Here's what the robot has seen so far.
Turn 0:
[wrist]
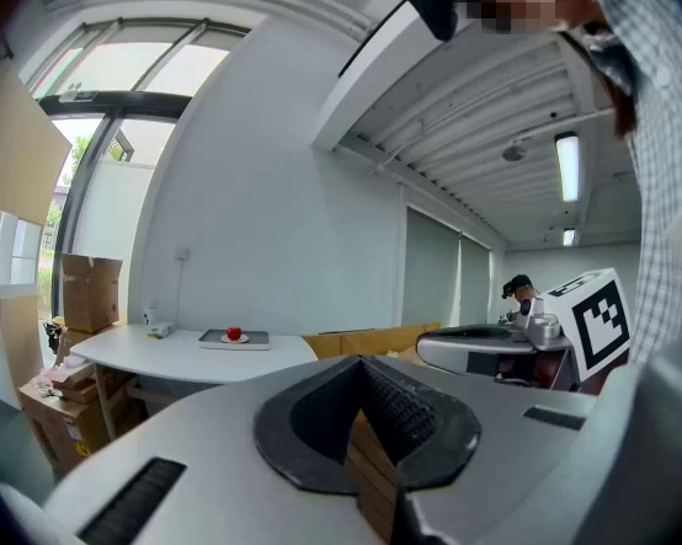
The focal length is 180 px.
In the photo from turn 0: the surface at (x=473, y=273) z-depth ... 3.35 meters.
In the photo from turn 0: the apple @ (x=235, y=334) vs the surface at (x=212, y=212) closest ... The apple @ (x=235, y=334).
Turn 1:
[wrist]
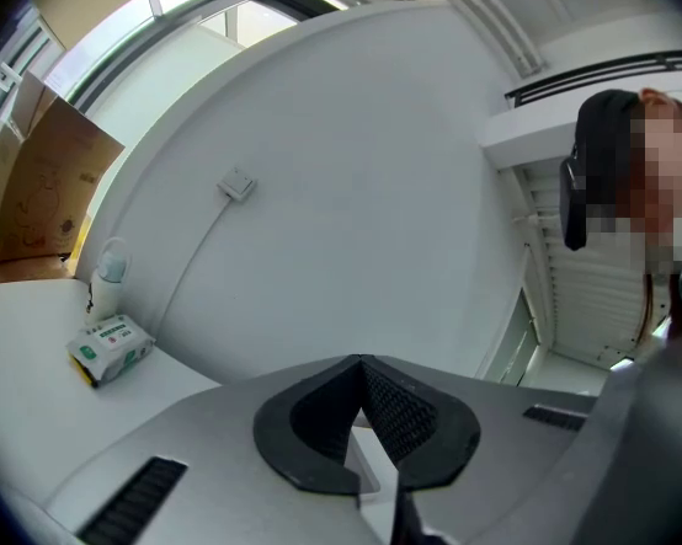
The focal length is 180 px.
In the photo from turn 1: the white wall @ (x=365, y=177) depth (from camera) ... 0.63 meters.
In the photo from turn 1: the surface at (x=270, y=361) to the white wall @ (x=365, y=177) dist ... 0.74 meters.
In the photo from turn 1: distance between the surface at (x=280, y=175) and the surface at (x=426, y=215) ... 0.62 meters.
